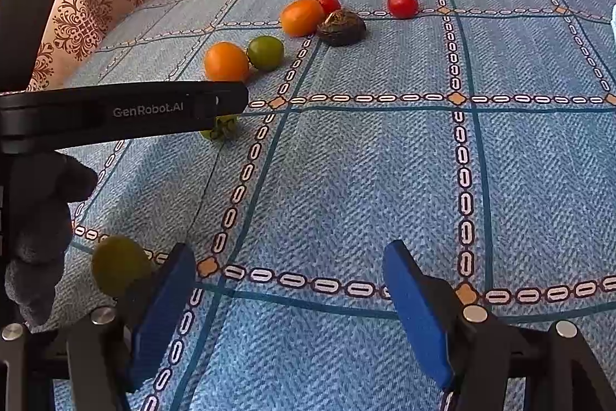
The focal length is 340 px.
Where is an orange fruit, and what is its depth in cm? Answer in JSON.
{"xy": [226, 62], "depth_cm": 25.4}
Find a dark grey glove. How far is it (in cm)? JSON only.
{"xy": [39, 209], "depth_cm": 11.5}
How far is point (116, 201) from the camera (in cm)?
21.3
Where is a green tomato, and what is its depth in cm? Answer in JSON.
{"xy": [265, 50], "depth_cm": 26.3}
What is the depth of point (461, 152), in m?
0.173
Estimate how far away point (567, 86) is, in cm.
17.6
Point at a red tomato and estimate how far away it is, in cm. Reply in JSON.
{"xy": [403, 5], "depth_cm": 27.2}
